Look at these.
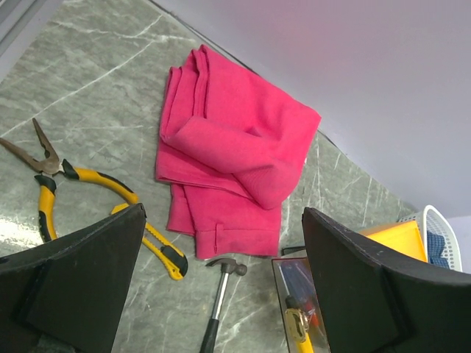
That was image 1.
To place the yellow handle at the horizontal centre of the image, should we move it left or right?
Right

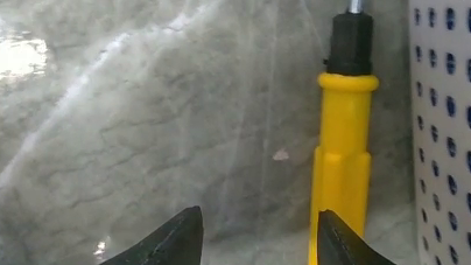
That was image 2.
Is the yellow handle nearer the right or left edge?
Right

